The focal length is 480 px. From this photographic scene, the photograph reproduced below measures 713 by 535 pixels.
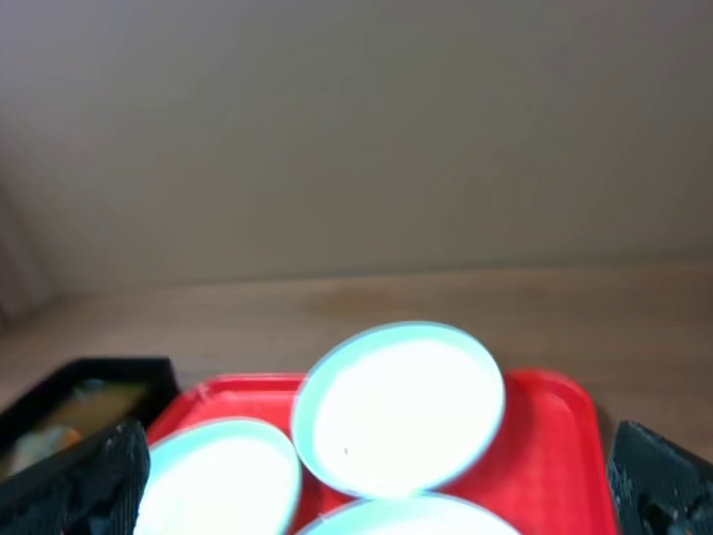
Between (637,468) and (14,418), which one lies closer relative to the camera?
(637,468)

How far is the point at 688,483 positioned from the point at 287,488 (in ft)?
1.203

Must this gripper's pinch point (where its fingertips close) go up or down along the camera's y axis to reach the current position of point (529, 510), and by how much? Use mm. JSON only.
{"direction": "down", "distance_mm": 130}

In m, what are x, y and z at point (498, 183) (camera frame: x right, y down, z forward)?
(0.177, -0.104, 0.589)

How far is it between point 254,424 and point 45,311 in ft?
2.243

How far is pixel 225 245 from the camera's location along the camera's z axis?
801mm

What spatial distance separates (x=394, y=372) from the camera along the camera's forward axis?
46.8 cm

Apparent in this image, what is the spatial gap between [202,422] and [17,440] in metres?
0.230

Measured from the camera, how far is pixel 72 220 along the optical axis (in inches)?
35.55

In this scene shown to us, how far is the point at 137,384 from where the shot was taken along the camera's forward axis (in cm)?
58.5

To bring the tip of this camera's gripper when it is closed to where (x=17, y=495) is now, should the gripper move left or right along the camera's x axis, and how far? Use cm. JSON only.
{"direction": "left", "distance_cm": 4.9}

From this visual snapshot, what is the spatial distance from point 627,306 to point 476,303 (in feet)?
0.531

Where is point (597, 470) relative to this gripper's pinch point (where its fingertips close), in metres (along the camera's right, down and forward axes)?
(0.162, 0.105, 0.227)

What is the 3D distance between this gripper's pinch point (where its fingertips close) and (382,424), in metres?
0.343

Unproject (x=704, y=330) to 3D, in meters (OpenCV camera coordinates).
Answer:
(0.323, 0.059, 0.428)

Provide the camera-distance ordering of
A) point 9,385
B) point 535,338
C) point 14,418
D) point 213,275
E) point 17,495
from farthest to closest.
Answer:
point 213,275 → point 9,385 → point 14,418 → point 535,338 → point 17,495

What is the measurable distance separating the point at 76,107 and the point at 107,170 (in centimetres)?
10.3

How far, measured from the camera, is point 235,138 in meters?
0.695

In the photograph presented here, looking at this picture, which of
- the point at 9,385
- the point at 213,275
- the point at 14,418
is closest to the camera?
the point at 14,418

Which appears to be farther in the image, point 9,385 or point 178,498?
point 9,385

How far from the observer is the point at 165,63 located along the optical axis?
26.59 inches

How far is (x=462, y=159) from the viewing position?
23.27 inches

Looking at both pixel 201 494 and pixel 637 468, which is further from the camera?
pixel 201 494

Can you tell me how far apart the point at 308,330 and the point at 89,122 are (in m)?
0.502

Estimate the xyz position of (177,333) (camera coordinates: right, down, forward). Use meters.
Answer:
(-0.254, 0.094, 0.699)

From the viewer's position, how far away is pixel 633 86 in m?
0.488

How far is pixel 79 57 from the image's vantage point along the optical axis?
2.368ft
